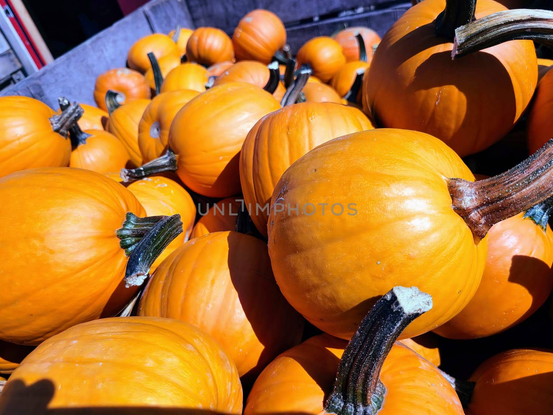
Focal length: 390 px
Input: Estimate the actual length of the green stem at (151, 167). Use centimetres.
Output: It's 9.3 centimeters long.
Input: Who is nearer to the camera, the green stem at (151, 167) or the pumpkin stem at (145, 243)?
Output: Pretty sure it's the pumpkin stem.
